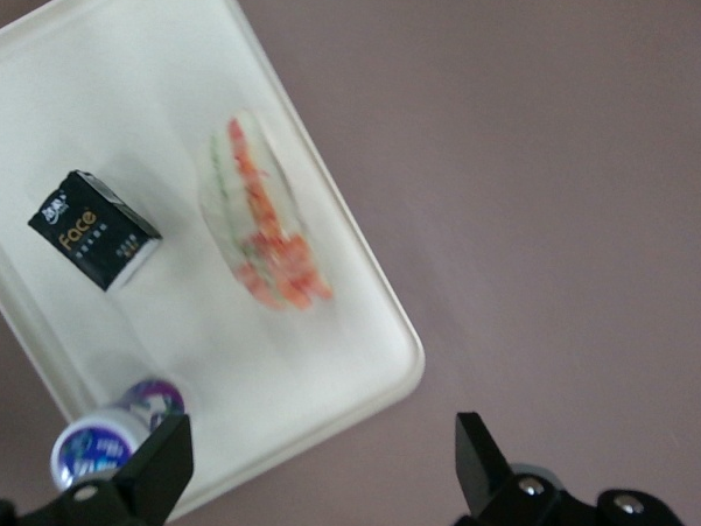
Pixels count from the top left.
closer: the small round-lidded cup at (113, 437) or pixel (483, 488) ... pixel (483, 488)
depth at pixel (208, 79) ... 336 millimetres
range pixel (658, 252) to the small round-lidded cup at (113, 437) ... 412 millimetres
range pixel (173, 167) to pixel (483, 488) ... 313 millimetres
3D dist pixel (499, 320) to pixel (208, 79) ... 290 millimetres
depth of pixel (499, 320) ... 354 millimetres
